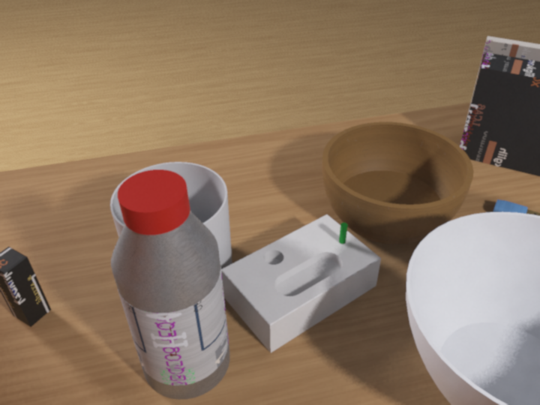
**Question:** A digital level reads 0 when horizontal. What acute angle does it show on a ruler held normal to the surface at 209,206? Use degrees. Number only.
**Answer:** 1

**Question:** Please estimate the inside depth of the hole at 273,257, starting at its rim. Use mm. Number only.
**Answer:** 8

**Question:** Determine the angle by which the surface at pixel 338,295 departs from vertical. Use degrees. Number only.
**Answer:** 0

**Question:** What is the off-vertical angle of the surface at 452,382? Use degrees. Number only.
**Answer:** 12

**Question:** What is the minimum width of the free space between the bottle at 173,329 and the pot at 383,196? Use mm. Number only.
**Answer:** 116

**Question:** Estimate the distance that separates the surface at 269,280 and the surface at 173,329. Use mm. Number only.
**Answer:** 86

